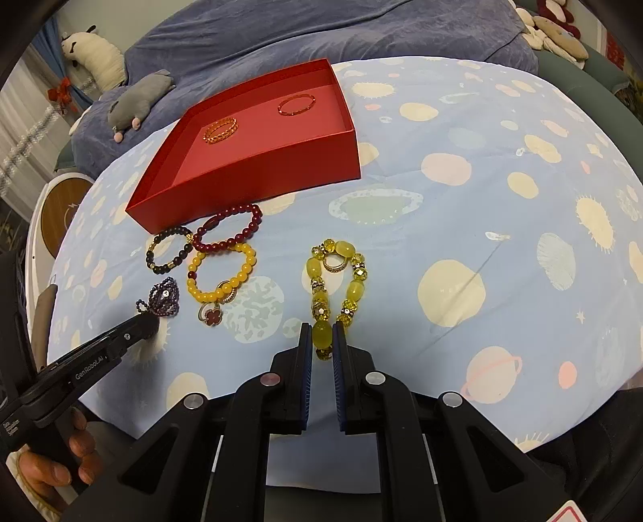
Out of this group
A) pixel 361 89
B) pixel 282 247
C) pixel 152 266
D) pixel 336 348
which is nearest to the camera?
pixel 336 348

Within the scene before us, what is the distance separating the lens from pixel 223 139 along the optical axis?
0.977 feet

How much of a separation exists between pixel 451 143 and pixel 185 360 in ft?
1.006

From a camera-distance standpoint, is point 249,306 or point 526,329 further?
point 249,306

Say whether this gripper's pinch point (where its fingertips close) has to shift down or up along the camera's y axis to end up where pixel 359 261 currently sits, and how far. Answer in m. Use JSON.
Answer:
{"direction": "up", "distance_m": 0.042}

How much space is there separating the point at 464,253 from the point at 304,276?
0.113 metres

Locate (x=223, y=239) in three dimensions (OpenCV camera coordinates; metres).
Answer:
(-0.087, -0.026, 0.206)

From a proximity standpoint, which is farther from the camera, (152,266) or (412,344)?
(152,266)

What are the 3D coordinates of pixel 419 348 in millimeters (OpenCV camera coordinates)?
(56, 46, 133)

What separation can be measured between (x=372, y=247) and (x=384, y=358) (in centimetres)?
7.5

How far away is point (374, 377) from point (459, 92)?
14.73 inches

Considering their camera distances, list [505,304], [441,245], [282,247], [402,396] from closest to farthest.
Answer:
[402,396] < [505,304] < [441,245] < [282,247]

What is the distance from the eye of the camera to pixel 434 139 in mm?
206

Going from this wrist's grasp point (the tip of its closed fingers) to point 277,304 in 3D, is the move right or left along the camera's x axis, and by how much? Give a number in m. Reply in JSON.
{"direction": "left", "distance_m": 0.032}

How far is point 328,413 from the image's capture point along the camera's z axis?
12.8cm

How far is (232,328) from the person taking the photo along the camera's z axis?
6.57 inches

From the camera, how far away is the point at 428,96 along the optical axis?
0.813 ft

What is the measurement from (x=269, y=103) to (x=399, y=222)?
0.983 ft

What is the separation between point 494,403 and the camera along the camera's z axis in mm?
104

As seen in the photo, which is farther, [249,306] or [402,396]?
[249,306]

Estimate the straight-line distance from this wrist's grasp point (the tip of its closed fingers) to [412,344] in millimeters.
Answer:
52

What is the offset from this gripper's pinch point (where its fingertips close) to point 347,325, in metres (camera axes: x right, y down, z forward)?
(0.014, -0.003, 0.020)

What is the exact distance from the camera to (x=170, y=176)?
0.894ft

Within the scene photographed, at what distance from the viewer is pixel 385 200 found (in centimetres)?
18.5

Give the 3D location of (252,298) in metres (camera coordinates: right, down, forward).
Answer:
(-0.051, 0.020, 0.174)

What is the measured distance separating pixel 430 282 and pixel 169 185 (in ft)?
1.057

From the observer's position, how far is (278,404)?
2.79 inches
